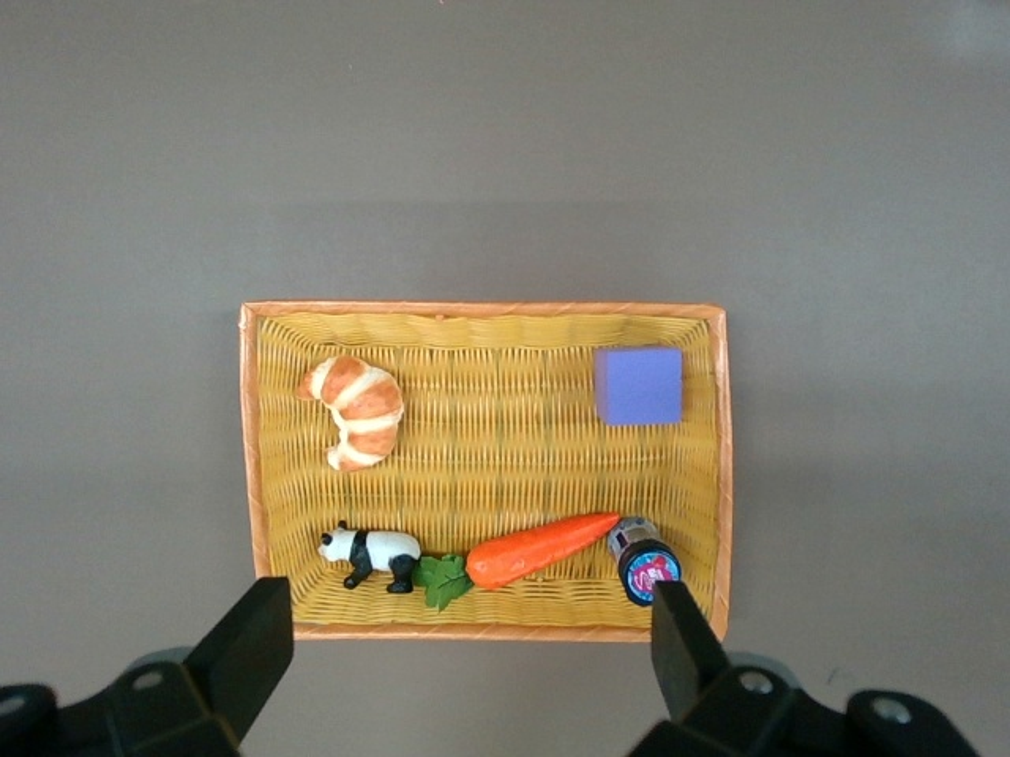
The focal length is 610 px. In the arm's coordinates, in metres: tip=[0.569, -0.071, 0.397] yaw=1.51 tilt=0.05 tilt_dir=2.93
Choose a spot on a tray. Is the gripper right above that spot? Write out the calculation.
Tray: pixel (490, 442)
Spot straight below the gripper: (496, 435)
Gap right in the picture ≈ -0.007 m
Gap up in the picture ≈ -0.007 m
Picture right, in the arm's axes = (cos(yaw), sin(yaw)) = (cos(1.51), sin(1.51)) = (0.061, 0.998)
Picture up, in the arm's axes = (-sin(yaw), cos(yaw)) = (-0.998, 0.061)
Move = gap right · picture right + gap up · picture up = -0.007 · (0.061, 0.998) + (-0.007) · (-0.998, 0.061) = (0.007, -0.007) m
Target = tip + move = (0.569, -0.071) + (0.007, -0.007) = (0.576, -0.078) m
Distance to move = √(0.007² + (-0.007)²) = 0.010 m
Lined up (within 0.02 m)? 0.010 < 0.02, so yes
